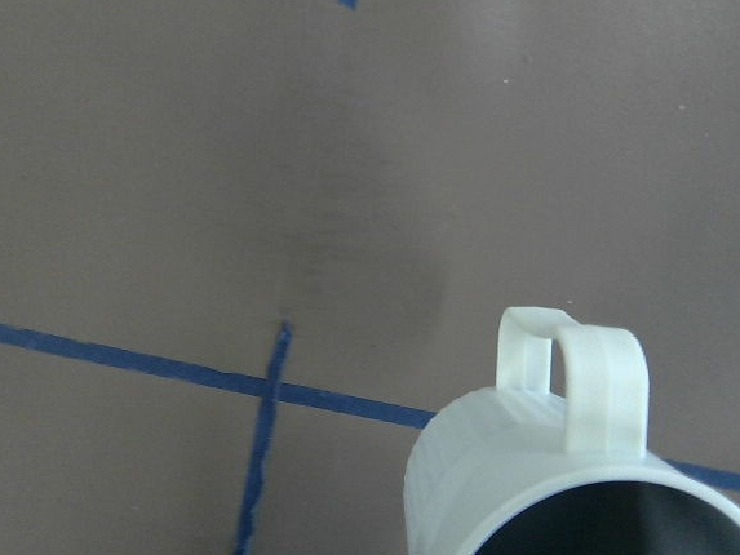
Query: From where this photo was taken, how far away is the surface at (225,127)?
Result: About 31.6 cm.
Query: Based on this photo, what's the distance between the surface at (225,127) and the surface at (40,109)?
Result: About 9.5 cm.
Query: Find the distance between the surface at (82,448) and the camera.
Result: About 31.4 cm.
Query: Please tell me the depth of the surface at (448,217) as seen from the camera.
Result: About 31.9 cm.
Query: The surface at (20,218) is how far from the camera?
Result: About 31.3 cm.
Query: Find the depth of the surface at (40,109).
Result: About 31.3 cm.
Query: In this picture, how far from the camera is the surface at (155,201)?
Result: About 31.5 cm.
